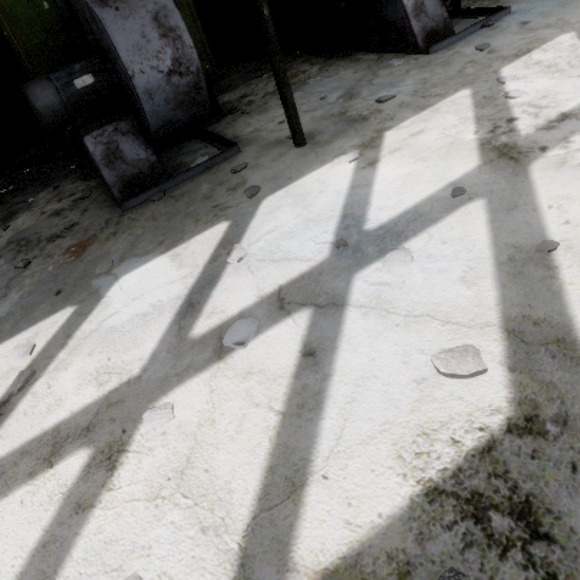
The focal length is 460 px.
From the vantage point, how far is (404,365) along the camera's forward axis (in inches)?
85.1

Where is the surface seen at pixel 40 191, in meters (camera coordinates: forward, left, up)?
(5.54, 3.23, 1.28)

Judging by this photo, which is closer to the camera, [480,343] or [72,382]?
[480,343]

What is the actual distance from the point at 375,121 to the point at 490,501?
3.44 m

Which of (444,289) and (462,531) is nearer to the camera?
(462,531)

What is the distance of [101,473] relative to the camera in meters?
2.15

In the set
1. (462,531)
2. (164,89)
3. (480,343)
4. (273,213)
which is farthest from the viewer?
(164,89)

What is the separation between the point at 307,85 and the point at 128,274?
3783mm

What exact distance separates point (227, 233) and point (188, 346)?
3.67 feet

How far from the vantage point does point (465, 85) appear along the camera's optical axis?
14.1 ft

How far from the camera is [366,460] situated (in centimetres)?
189

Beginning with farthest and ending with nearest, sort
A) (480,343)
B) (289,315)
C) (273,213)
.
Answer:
(273,213)
(289,315)
(480,343)

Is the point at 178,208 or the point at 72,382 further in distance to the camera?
the point at 178,208

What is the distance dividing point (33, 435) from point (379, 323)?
1880 millimetres

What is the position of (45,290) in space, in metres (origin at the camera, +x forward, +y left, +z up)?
(3.55, 1.97, 0.01)

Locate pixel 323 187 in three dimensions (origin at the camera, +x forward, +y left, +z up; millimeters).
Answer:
(3569, -256, 825)

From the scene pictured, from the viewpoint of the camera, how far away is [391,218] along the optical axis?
3010 mm

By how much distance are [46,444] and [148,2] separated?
3.44m

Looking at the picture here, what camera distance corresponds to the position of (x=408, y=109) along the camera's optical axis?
424cm

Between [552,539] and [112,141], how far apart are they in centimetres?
425

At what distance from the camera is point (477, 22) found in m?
5.42

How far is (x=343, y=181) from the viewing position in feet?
11.6

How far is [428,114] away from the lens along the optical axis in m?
4.05
